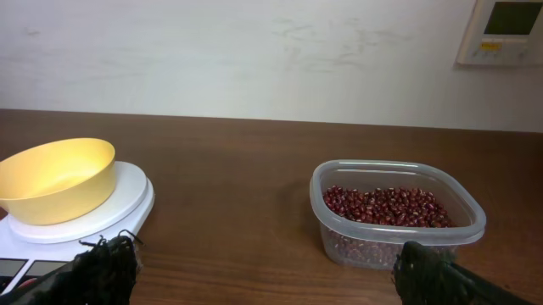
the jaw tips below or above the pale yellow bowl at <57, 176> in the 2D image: below
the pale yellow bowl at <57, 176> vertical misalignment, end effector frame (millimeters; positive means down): 98
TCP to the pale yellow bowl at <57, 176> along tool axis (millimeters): 223
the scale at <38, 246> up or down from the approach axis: down
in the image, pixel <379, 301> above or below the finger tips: below
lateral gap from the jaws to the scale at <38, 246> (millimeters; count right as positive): -232
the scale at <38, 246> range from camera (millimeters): 273
